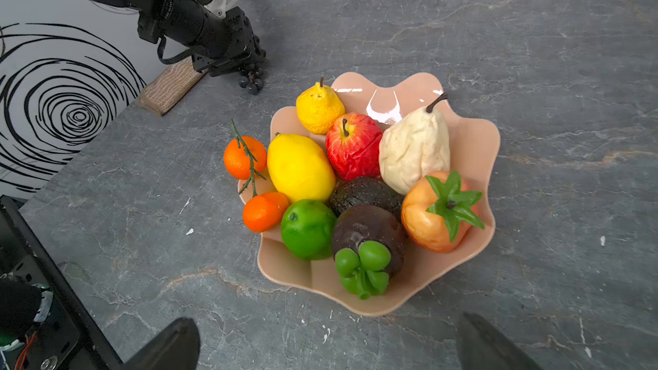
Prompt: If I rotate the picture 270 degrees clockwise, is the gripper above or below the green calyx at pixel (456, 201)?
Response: below

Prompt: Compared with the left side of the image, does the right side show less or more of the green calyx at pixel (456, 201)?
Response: more

